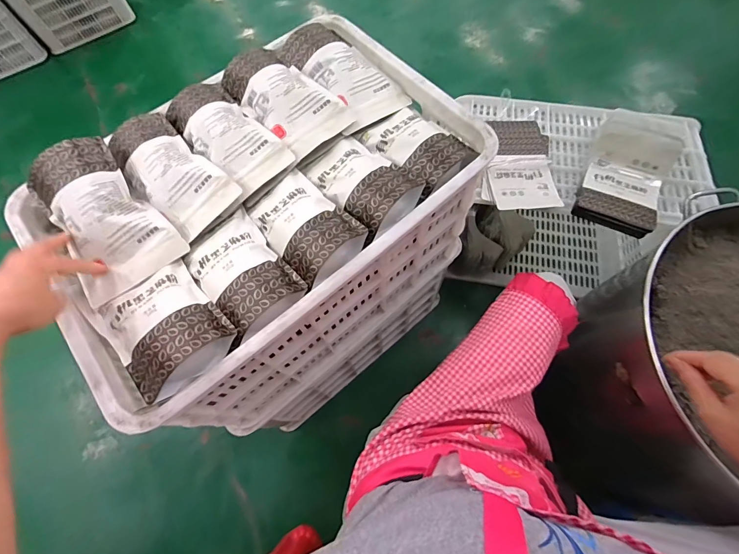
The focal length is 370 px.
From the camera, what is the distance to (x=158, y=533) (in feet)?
2.984

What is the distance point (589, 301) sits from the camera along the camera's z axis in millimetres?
1141

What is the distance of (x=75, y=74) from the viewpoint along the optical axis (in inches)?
69.15

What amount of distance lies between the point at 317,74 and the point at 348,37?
11.3 cm

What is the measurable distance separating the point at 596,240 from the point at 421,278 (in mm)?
676

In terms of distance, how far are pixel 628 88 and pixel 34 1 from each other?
8.314ft

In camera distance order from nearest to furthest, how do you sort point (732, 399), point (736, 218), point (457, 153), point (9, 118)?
point (732, 399) → point (457, 153) → point (736, 218) → point (9, 118)

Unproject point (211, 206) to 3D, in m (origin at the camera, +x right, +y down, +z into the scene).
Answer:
(-0.218, -0.097, 0.502)

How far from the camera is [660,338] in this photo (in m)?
0.587

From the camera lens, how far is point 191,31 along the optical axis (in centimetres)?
183.1

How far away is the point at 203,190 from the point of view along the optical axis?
502 mm

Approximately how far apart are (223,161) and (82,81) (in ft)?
6.040

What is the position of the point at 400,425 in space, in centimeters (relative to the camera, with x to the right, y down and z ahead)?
(4.4, 21.0, 52.2)

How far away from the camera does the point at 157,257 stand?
476 mm

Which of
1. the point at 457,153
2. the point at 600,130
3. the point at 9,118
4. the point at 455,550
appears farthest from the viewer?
the point at 9,118

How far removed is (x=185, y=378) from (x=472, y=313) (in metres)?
0.908

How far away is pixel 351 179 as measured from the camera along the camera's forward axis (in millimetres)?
502

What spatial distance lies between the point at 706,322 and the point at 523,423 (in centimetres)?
31.5

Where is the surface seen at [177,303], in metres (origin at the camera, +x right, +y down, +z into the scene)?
(-0.229, 0.031, 0.436)

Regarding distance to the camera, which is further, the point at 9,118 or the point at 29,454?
the point at 9,118

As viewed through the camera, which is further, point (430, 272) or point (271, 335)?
point (430, 272)

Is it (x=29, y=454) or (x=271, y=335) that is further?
(x=29, y=454)

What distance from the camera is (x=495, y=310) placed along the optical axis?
2.104 ft
